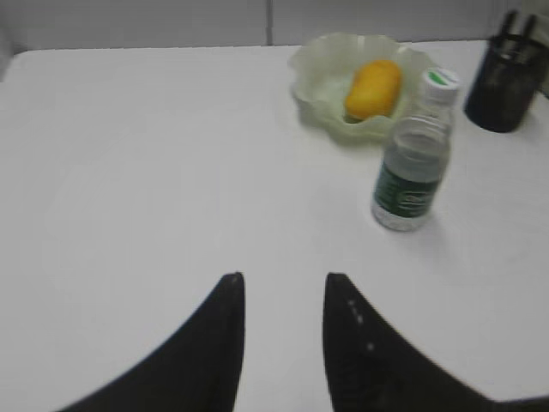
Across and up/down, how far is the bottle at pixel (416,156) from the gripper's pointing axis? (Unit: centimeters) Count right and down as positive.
12.2, 3.2

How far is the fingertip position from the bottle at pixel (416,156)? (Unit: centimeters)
29.4

